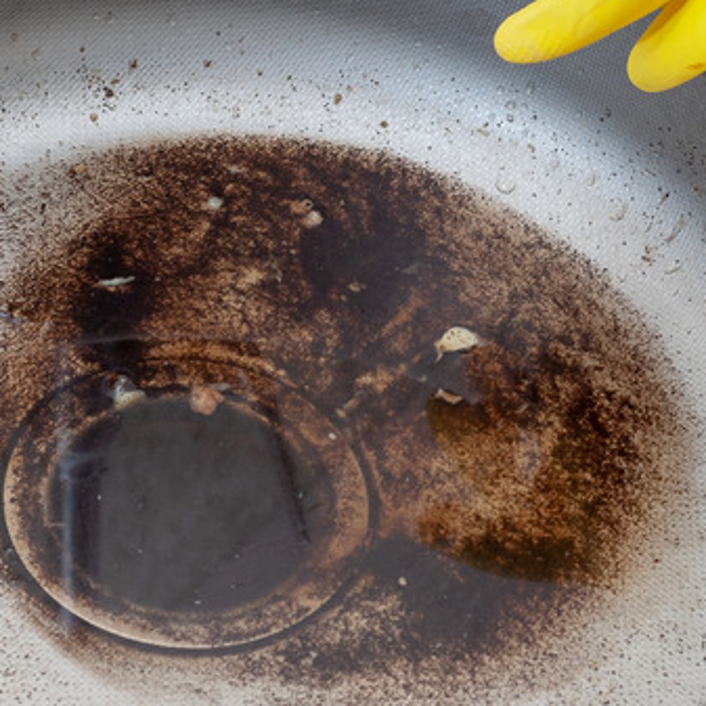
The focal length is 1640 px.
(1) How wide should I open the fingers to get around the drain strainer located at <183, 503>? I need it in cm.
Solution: 11.2 cm
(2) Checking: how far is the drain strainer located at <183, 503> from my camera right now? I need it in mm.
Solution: 502 mm
